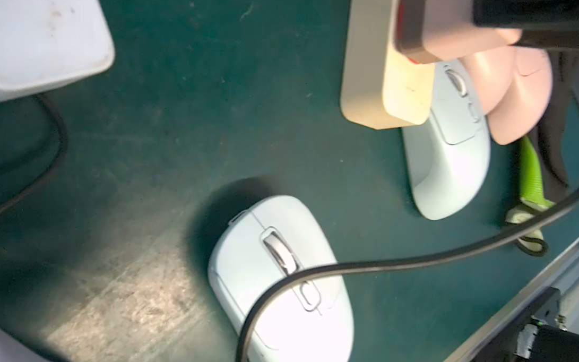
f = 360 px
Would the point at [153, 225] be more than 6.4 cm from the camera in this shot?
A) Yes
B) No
A) Yes
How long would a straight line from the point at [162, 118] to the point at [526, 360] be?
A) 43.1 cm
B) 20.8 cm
A) 43.1 cm
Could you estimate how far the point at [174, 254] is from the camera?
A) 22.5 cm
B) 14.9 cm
B) 14.9 cm
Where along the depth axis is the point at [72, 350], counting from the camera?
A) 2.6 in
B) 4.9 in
B) 4.9 in
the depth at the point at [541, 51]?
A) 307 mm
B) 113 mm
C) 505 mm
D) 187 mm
A) 307 mm
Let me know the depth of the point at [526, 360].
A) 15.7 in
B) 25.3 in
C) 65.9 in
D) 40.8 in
A) 15.7 in
